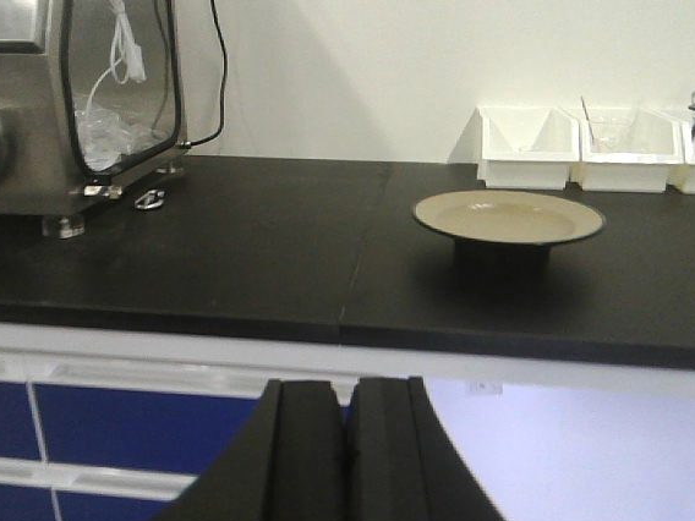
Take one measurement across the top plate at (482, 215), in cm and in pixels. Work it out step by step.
Real size ≈ 21.6 cm
Endpoints: (414, 212), (603, 221)
Apparent size = √((603 − 414)² + (221 − 212)²) = 189 px
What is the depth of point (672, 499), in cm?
102.3
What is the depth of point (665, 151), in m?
1.010
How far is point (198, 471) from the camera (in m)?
0.690
